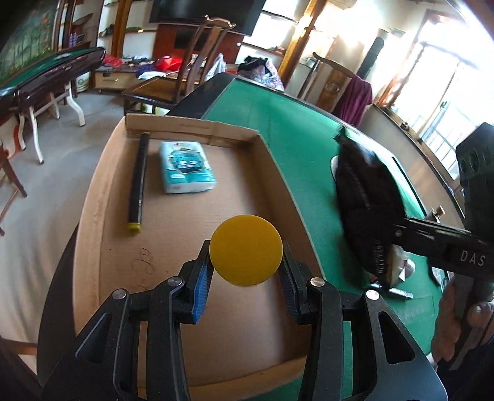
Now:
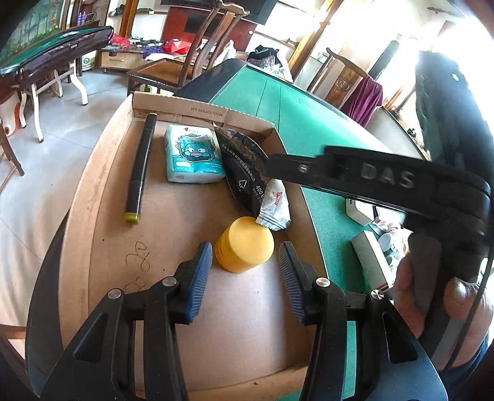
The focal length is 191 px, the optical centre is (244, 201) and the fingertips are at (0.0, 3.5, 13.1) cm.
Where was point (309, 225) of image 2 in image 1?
[300, 224]
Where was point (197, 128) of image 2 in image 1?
[187, 142]
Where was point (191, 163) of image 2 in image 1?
[185, 174]
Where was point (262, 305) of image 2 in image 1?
[260, 301]
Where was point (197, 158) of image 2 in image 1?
[189, 169]
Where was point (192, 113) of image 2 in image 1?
[181, 129]
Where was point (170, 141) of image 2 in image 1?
[164, 157]
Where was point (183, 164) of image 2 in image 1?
[177, 176]
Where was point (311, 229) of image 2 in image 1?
[302, 228]
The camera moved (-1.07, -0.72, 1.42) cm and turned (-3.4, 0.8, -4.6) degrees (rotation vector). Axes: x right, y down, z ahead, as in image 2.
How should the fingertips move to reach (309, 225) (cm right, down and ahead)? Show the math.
Same point in image 1: (300, 224)
Lens distortion: too large to triangulate
Depth by eye ≈ 18.1 cm
Right of the camera ≈ 6.5 cm
Down from the camera ≈ 2.4 cm
From the fingertips = (right, down, depth) − fingertips = (6.5, 2.4, 18.1) − (0.0, 3.5, 13.1) = (6.5, -1.1, 5.0) cm
If I closed now, would that point be between the fingertips? no
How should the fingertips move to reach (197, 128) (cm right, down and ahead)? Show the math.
Same point in image 1: (187, 142)
Lens distortion: small
Corrected for the turn = (187, 142) rotated by (3.4, -0.8, 4.6) degrees = (188, 124)
Disparity in x = 188 − 197 = -9 px, too small to triangulate
Depth by eye ≈ 19.9 cm
Right of the camera ≈ -5.3 cm
Down from the camera ≈ -8.2 cm
From the fingertips = (right, down, depth) − fingertips = (-5.3, -8.2, 19.9) − (0.0, 3.5, 13.1) = (-5.3, -11.7, 6.8) cm
If I closed now, would that point be between the fingertips? no
